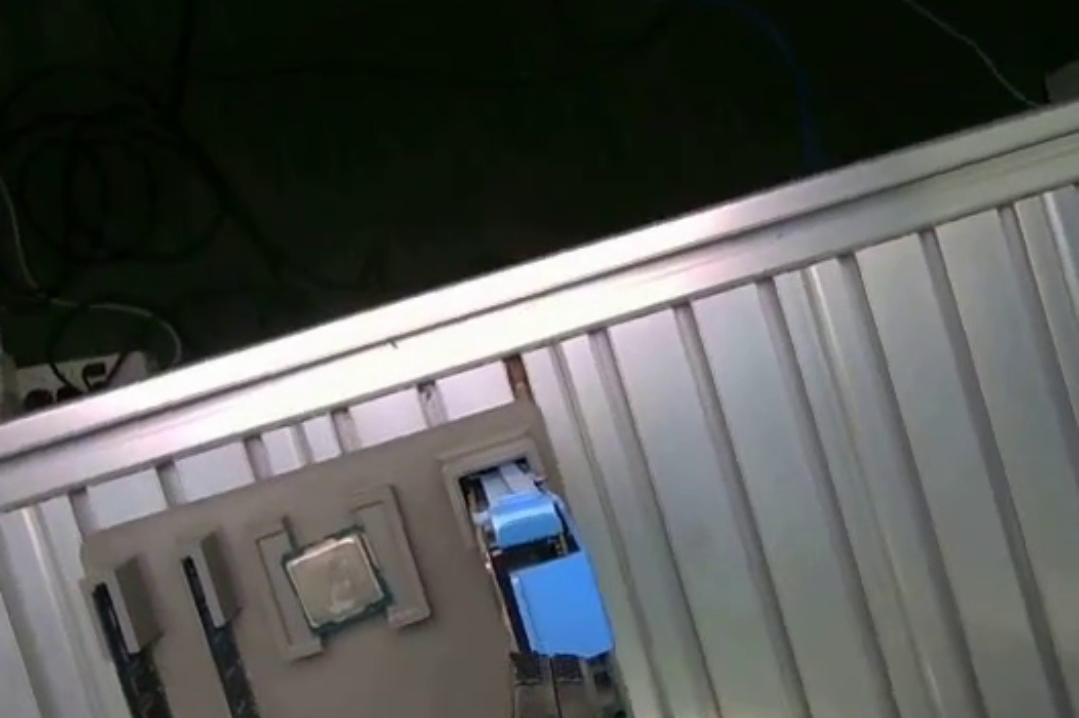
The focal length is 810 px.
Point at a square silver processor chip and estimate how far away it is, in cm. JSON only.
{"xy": [333, 577], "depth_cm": 33.7}
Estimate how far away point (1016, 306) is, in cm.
37.2
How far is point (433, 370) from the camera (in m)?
0.359
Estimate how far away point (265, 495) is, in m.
0.347
